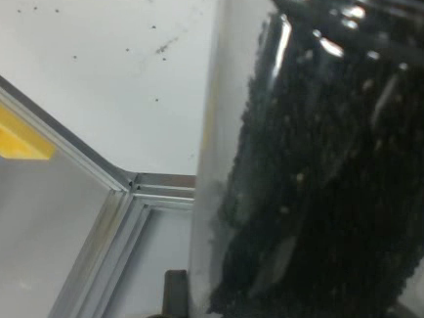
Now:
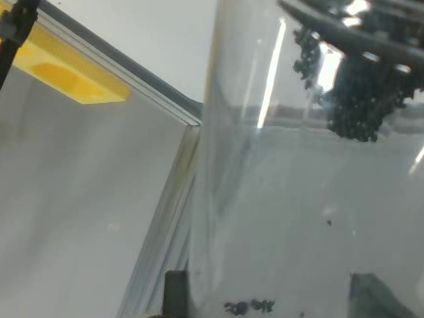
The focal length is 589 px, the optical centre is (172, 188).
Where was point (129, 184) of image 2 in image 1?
[46, 244]
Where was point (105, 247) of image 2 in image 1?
[12, 307]
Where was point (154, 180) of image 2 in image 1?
[72, 242]
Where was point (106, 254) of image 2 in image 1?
[13, 316]
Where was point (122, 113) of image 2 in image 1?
[48, 170]
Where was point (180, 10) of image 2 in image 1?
[105, 78]
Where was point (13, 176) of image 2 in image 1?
out of view
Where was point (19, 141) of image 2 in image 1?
out of view
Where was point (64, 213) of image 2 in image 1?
out of view
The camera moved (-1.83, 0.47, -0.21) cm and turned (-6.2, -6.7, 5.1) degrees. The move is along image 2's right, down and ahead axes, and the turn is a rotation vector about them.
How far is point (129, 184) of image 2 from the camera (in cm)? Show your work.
Match in image 1: (46, 244)
Lens distortion: small
With the camera's turn undone = (46, 244) rotated by (6.2, 6.7, -5.1) degrees = (120, 187)
Shift in x = 120 - 129 = -9 px, too small to triangulate
Depth ~ 124.2 cm
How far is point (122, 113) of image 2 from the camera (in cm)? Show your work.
Match in image 1: (48, 170)
Lens distortion: small
With the camera's turn undone = (48, 170) rotated by (6.2, 6.7, -5.1) degrees = (114, 115)
Shift in x = 114 - 122 = -8 px, too small to triangulate
Depth ~ 135.5 cm
